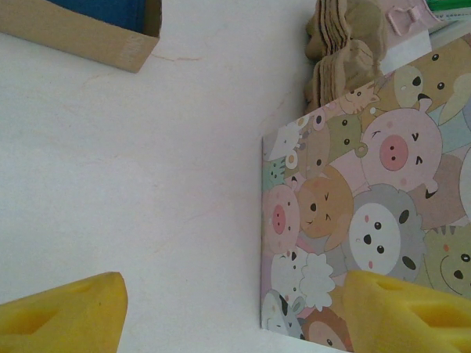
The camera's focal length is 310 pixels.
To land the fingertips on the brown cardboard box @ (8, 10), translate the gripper 6 inches left, 3 inches up and 6 inches forward.
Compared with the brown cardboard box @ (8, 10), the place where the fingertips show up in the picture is lower.
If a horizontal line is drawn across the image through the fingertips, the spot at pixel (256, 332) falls below it.
